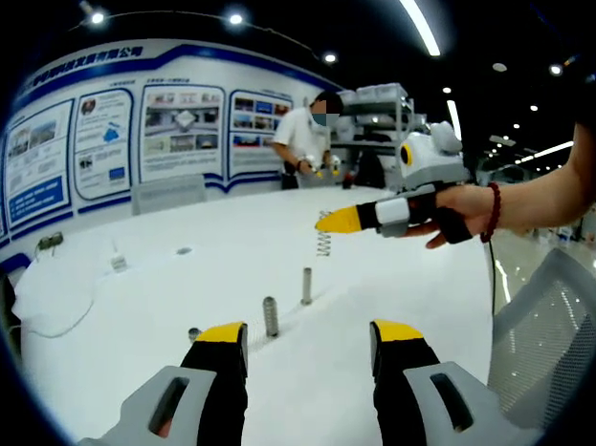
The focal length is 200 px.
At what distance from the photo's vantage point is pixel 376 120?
3.36 metres

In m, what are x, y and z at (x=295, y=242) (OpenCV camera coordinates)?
(-0.007, 0.049, 0.516)

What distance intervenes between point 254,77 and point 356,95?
1.34m

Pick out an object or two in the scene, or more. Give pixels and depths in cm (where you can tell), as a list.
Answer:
- strip light (422, 23)
- storage rack (377, 109): 226.4 cm

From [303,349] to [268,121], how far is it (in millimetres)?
2681

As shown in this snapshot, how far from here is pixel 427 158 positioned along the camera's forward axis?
17.2cm

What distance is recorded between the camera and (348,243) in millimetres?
510

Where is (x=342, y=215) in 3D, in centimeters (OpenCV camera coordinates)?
(4.5, -0.8, 20.0)

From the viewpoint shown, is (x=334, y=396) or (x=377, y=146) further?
(x=377, y=146)

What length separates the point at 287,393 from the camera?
0.14 meters

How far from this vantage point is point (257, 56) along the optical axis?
1959 millimetres

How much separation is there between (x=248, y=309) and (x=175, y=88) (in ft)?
7.52

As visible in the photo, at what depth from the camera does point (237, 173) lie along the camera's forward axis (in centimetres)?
232.7

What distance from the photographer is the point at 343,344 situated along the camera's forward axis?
0.20 metres

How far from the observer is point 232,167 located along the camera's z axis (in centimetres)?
226.1

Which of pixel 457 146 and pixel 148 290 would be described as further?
pixel 148 290

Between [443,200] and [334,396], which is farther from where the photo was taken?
[443,200]

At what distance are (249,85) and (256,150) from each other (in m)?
0.88
